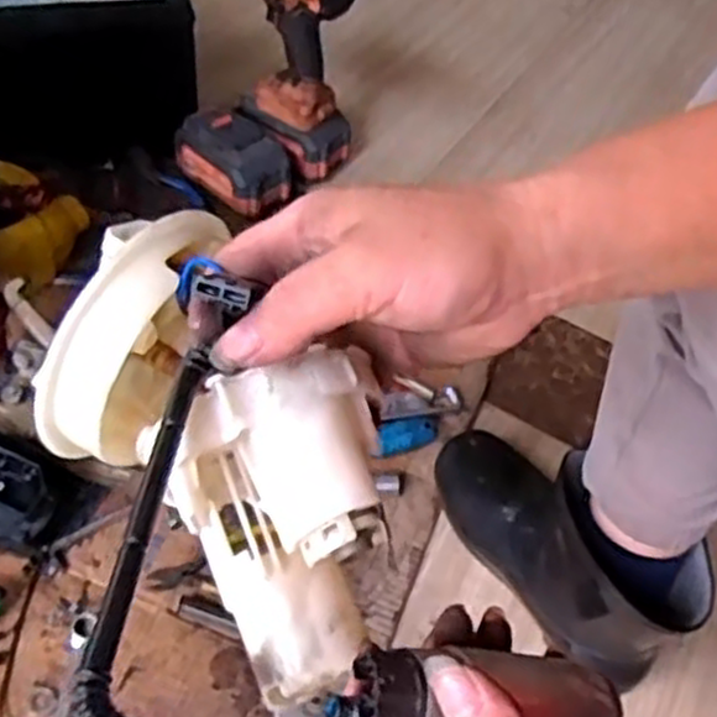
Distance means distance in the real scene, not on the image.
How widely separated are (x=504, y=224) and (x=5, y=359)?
617mm

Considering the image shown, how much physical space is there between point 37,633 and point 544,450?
0.46 metres

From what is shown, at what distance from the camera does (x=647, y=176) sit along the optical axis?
0.31 metres

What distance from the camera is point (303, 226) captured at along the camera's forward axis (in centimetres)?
31.8

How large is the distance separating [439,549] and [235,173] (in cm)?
47.0

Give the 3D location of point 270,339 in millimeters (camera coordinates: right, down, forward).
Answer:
(-29, -7, 297)

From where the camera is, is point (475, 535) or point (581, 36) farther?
point (581, 36)

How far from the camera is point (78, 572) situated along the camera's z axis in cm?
73.7

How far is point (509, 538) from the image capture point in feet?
2.41

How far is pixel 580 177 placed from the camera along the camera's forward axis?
307 mm

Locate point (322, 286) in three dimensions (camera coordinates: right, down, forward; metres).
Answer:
(-0.012, -0.024, 0.289)

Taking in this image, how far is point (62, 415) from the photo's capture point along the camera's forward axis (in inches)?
15.01

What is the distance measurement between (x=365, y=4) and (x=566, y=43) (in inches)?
13.06

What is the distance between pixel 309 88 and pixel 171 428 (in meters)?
0.76

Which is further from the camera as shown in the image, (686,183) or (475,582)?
(475,582)

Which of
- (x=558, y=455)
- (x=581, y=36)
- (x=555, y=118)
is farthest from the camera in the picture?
(x=581, y=36)

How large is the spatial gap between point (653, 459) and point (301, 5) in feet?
2.12

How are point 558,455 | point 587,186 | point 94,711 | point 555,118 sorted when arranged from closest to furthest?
1. point 94,711
2. point 587,186
3. point 558,455
4. point 555,118

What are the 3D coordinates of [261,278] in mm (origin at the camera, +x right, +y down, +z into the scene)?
(-36, -30, 336)

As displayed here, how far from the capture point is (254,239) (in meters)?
0.33

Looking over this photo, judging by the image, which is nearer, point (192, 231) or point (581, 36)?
point (192, 231)

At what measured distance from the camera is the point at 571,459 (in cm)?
65.8

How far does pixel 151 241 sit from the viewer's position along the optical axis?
0.36m
